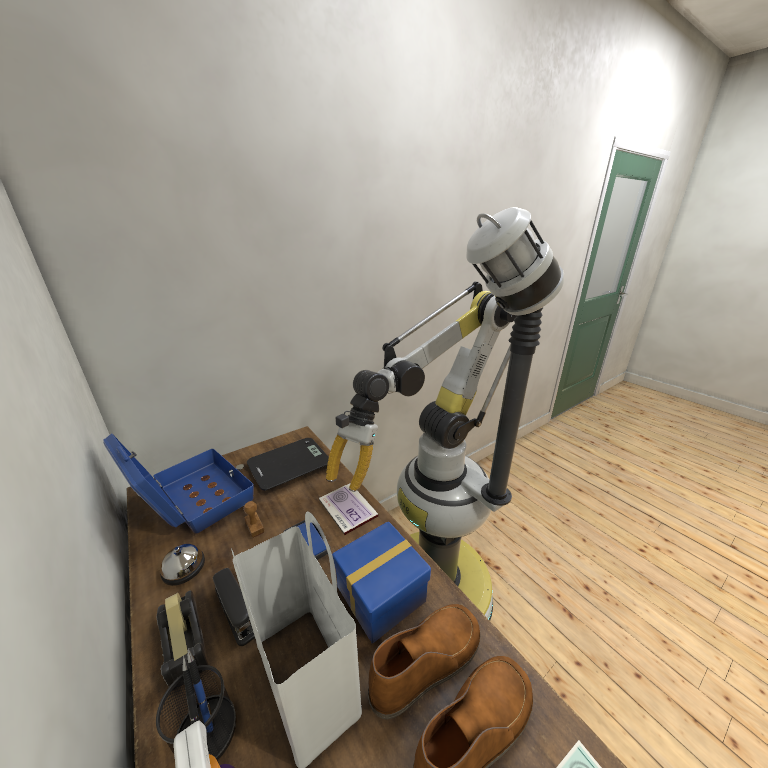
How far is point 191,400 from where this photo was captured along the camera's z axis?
117.3cm

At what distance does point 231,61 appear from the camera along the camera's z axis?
0.92 metres

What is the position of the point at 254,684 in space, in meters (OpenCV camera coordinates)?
(-0.213, 0.495, 0.555)

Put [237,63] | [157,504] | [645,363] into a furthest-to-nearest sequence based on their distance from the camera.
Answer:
[645,363], [237,63], [157,504]

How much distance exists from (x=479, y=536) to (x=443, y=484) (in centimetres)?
104.0

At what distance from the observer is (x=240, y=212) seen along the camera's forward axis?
3.480ft

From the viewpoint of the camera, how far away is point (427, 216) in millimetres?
1474

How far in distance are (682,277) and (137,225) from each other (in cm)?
409.8

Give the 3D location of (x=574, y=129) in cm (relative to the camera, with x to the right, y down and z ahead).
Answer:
(103.4, -138.1, 183.0)

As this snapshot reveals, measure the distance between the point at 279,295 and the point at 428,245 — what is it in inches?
28.64

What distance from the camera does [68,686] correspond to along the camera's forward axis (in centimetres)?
40.9

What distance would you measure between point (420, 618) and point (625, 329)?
3595 mm

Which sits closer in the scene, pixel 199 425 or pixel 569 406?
pixel 199 425

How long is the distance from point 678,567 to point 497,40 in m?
2.57

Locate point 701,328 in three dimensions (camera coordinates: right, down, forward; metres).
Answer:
(2.908, -0.508, 3.089)

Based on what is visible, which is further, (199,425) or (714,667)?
(714,667)

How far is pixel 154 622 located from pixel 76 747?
0.27 m

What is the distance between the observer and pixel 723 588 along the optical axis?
5.284ft

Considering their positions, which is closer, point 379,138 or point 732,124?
point 379,138

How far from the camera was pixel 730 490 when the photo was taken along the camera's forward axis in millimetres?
2194

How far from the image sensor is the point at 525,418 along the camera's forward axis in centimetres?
269.3

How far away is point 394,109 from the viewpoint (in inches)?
48.33

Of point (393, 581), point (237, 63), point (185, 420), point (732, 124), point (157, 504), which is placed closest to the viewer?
point (393, 581)
